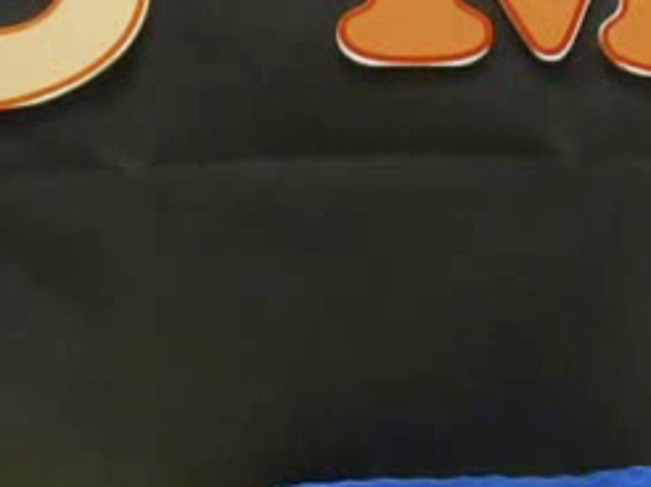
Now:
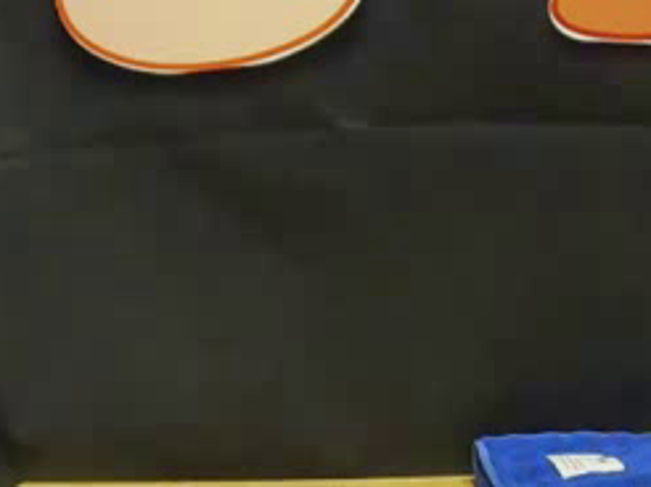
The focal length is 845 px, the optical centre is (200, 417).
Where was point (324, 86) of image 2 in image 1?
[105, 123]
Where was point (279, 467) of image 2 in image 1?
out of view
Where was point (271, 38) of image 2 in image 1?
[46, 75]
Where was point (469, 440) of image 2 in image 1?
out of view
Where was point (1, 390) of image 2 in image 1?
out of view
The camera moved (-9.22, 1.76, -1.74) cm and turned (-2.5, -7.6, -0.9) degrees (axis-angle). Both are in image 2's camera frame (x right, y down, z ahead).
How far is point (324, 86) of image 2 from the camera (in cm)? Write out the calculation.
In image 1: (105, 123)
Lens distortion: too large to triangulate
Depth by eye ~ 63.0 cm
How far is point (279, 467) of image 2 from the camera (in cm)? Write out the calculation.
In image 1: out of view, so can't triangulate
Depth by eye ~ 75.2 cm
